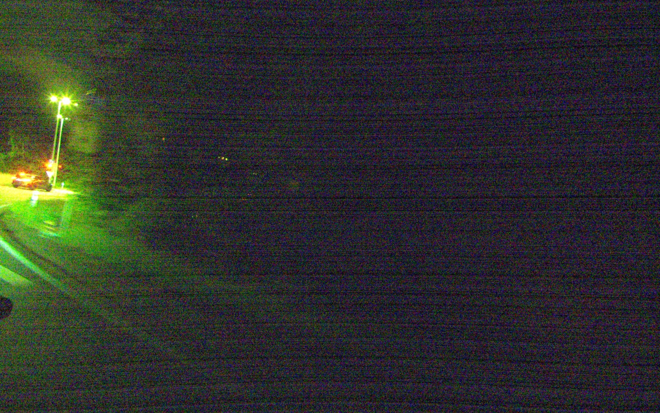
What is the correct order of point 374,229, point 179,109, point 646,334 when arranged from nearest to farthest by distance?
point 646,334 < point 374,229 < point 179,109

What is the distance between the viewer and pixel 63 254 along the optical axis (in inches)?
285

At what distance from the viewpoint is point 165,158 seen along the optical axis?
1126 cm

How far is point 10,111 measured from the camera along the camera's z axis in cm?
7354

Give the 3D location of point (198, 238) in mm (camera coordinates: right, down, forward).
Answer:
(-3618, 602, 9262)

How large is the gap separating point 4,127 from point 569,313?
10866 cm

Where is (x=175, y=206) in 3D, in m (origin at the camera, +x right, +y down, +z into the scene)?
(-4.18, -0.24, 9.08)

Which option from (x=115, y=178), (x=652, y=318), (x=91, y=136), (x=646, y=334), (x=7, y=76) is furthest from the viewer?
(x=7, y=76)

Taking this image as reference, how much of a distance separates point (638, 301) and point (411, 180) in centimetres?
398

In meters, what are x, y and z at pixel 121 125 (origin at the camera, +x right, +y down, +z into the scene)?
(-8.67, -3.59, 14.03)

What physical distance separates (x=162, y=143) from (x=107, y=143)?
410cm

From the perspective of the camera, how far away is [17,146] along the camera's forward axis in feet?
218

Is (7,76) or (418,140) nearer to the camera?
(418,140)

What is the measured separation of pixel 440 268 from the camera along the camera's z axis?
551 cm

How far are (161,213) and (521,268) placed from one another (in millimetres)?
8426

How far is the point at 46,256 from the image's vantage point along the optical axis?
22.7 feet

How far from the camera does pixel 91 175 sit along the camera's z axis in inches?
477

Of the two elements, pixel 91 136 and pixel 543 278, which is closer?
pixel 543 278

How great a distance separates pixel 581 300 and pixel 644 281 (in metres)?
1.07

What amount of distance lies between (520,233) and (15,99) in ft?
295

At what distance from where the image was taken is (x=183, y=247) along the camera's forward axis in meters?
8.76

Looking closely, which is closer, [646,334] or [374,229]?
[646,334]

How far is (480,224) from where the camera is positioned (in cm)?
473
